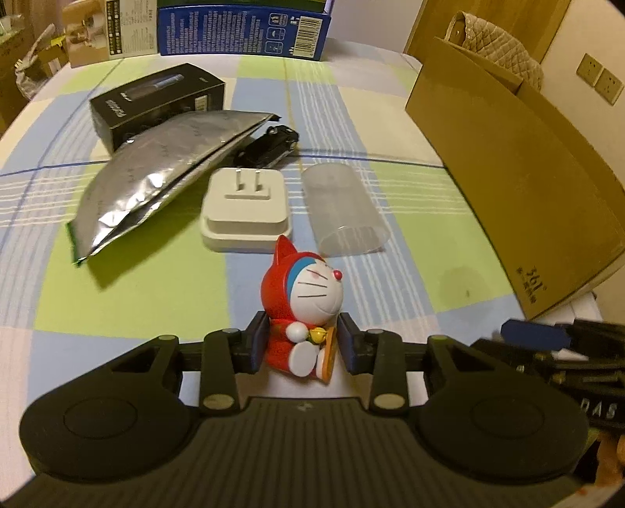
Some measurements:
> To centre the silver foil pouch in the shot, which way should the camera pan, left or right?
left
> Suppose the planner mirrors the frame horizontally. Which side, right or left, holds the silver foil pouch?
right
